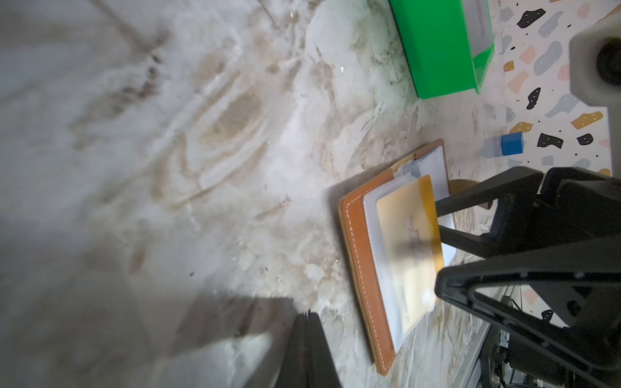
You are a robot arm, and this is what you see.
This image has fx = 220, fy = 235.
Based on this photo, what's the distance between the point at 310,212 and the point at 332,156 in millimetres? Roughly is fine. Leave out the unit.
32
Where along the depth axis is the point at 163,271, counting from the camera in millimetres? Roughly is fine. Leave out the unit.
66
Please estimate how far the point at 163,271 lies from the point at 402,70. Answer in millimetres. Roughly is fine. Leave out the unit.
196
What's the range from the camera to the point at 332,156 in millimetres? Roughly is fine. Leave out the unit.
115
